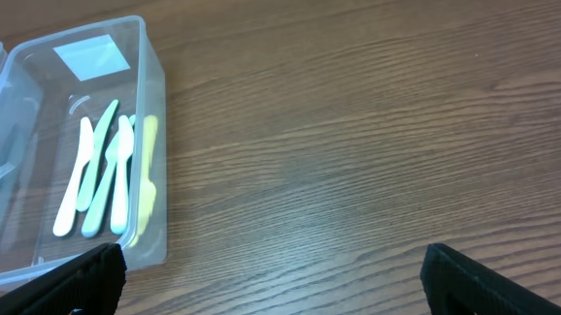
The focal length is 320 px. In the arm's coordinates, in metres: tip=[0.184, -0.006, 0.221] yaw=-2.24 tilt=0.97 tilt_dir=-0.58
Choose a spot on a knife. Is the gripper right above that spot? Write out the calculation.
Knife: pixel (88, 185)
Spot straight below the gripper: (301, 309)
Error right in the image ≈ -0.259 m
Error up in the image ≈ 0.138 m
Image right, in the arm's axes = (cos(yaw), sin(yaw)) = (cos(-2.24), sin(-2.24)) = (-0.620, -0.784)
Image up, in the arm's axes = (-sin(yaw), cos(yaw)) = (0.784, -0.620)
Move = error right × image right + error up × image up = -0.259 × (-0.620, -0.784) + 0.138 × (0.784, -0.620) = (0.269, 0.117) m
Target = tip + move = (0.184, -0.006) + (0.269, 0.117) = (0.453, 0.111) m
Distance to move = √(0.269² + 0.117²) = 0.293 m
Lined up (within 0.02 m)? 0.293 ≥ 0.02, so no
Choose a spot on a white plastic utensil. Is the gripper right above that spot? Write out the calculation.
White plastic utensil: pixel (64, 220)
Spot straight below the gripper: (301, 309)
Error right in the image ≈ -0.278 m
Error up in the image ≈ 0.094 m
Image right, in the arm's axes = (cos(yaw), sin(yaw)) = (cos(-2.24), sin(-2.24)) = (-0.620, -0.784)
Image up, in the arm's axes = (-sin(yaw), cos(yaw)) = (0.784, -0.620)
Move = error right × image right + error up × image up = -0.278 × (-0.620, -0.784) + 0.094 × (0.784, -0.620) = (0.246, 0.160) m
Target = tip + move = (0.184, -0.006) + (0.246, 0.160) = (0.430, 0.154) m
Distance to move = √(0.246² + 0.160²) = 0.293 m
Lined up (within 0.02 m)? 0.293 ≥ 0.02, so no
